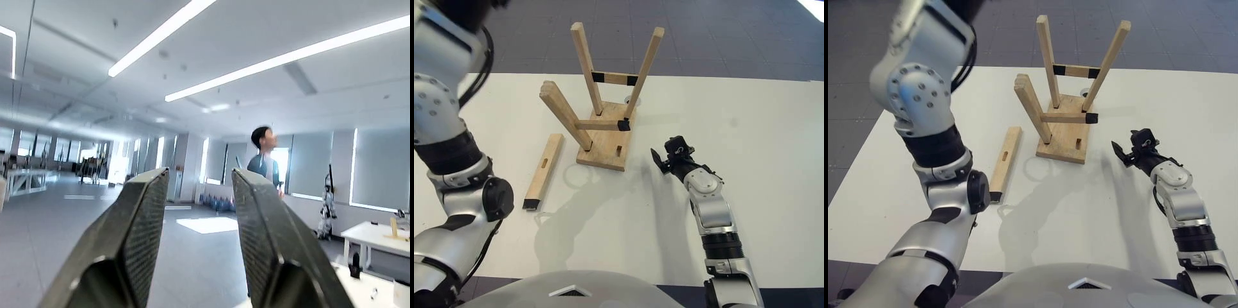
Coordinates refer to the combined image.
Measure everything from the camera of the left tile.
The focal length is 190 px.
Between the spot at (407, 298) and the spot at (90, 296), the nearer to the camera turns out to be the spot at (90, 296).
The segment joining the spot at (68, 287) and the spot at (254, 190) has a length of 2.3 in.
The camera is separated from the spot at (254, 190) by 2.7 in.
In the real scene, the spot at (136, 233) and the spot at (337, 291) are separated by 2.2 in, point to point.
Looking through the camera, the spot at (281, 207) is about 2.5 in away.
